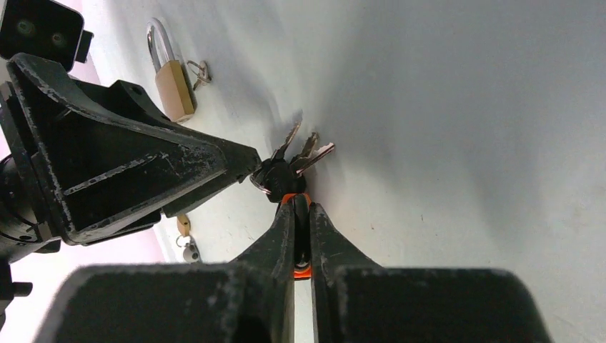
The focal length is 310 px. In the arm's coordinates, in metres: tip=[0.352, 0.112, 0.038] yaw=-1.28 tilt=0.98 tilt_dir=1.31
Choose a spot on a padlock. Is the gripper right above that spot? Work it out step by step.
Padlock: pixel (173, 88)
Going straight down, the gripper lands at: (344, 191)
Error right in the image ≈ -0.202 m
Error up in the image ≈ 0.030 m
Image right, in the arm's axes = (cos(yaw), sin(yaw)) = (cos(-1.28), sin(-1.28)) = (0.287, -0.958)
Image up, in the arm's axes = (-sin(yaw), cos(yaw)) = (0.958, 0.287)
Move = error right × image right + error up × image up = -0.202 × (0.287, -0.958) + 0.030 × (0.958, 0.287) = (-0.029, 0.202) m
Target = tip + move = (0.352, 0.112) + (-0.029, 0.202) = (0.323, 0.314) m
Length of the move = √((-0.029)² + 0.202²) = 0.204 m
Lined up (within 0.02 m)? 0.204 ≥ 0.02, so no
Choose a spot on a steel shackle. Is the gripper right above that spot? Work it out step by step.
Steel shackle: pixel (154, 25)
Going straight down, the gripper lands at: (344, 191)
Error right in the image ≈ -0.261 m
Error up in the image ≈ 0.084 m
Image right, in the arm's axes = (cos(yaw), sin(yaw)) = (cos(-1.28), sin(-1.28)) = (0.287, -0.958)
Image up, in the arm's axes = (-sin(yaw), cos(yaw)) = (0.958, 0.287)
Move = error right × image right + error up × image up = -0.261 × (0.287, -0.958) + 0.084 × (0.958, 0.287) = (0.006, 0.274) m
Target = tip + move = (0.352, 0.112) + (0.006, 0.274) = (0.358, 0.386) m
Length of the move = √(0.006² + 0.274²) = 0.274 m
Lined up (within 0.02 m)? 0.274 ≥ 0.02, so no
